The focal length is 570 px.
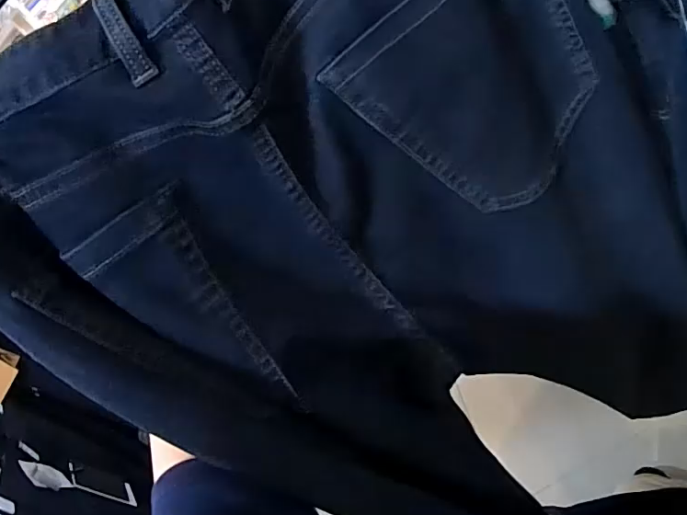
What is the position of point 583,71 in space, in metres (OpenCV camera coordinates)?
(0.159, -0.126, 0.343)

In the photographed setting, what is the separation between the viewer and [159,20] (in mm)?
236

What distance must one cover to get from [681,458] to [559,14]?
3.929ft

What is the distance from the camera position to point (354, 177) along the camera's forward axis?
32.4cm

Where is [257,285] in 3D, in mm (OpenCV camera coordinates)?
(-47, 15, 305)

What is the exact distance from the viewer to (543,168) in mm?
369

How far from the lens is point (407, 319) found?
379mm

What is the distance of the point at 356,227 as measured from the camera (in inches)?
13.43

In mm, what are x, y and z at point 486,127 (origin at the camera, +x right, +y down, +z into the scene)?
(87, -80, 333)

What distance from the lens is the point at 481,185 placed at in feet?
1.15

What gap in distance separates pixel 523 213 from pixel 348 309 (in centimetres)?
14.1

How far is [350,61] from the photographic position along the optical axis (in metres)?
0.29

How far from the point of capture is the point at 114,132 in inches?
10.19

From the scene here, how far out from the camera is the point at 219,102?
0.26m
